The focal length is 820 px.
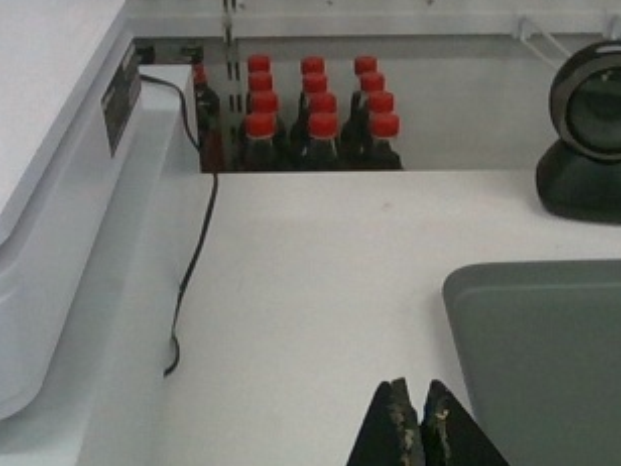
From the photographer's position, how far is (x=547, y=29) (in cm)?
110.1

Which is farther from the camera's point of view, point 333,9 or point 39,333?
point 333,9

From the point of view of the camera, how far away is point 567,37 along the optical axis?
1116 millimetres

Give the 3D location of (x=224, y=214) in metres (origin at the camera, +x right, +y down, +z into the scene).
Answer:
(-0.068, -0.015, 0.657)

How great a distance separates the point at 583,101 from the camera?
615mm

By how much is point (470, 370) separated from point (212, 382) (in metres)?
0.153

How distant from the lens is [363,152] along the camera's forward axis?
2.946ft

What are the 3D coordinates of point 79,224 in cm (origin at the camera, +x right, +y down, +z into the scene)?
(-9.8, -0.4, 35.1)

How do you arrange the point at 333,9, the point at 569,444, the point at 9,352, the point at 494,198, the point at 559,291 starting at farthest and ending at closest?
the point at 333,9, the point at 494,198, the point at 559,291, the point at 569,444, the point at 9,352

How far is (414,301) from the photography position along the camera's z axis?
0.553 metres

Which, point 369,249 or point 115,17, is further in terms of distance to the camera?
point 369,249

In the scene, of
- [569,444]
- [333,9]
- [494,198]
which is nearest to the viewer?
[569,444]

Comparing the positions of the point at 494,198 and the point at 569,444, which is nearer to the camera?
the point at 569,444

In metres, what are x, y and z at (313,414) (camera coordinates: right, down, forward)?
(0.002, 0.102, 0.460)

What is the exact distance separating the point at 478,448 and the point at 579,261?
1.675ft

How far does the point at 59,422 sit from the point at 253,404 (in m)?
0.179

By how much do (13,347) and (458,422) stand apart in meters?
0.216

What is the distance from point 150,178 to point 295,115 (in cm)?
63.4

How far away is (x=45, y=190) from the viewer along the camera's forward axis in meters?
0.310

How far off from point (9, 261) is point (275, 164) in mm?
651

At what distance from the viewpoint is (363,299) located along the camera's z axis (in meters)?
0.556

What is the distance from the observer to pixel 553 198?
2.122 ft

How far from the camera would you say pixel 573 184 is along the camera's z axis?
2.093ft
